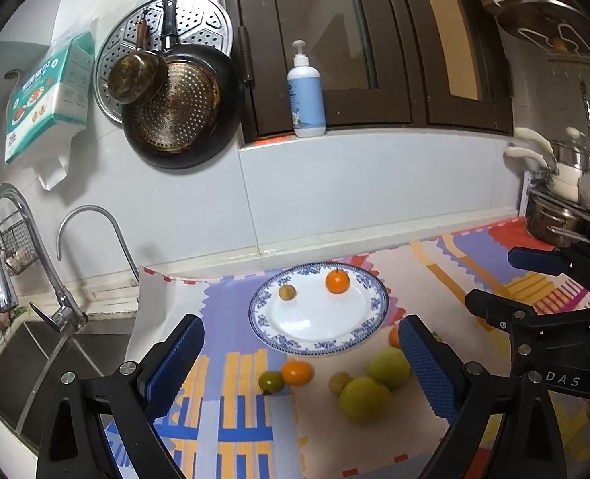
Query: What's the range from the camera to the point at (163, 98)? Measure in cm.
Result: It's 30.3 centimeters away.
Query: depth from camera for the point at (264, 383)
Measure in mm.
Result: The depth is 242 millimeters.
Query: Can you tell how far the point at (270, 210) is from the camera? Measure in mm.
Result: I'd say 450 millimeters.
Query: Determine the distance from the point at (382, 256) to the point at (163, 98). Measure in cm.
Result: 48.8 centimeters or so.
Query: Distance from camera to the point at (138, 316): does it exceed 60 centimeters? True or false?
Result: False.
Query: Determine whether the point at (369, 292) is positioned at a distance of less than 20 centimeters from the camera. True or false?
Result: False.
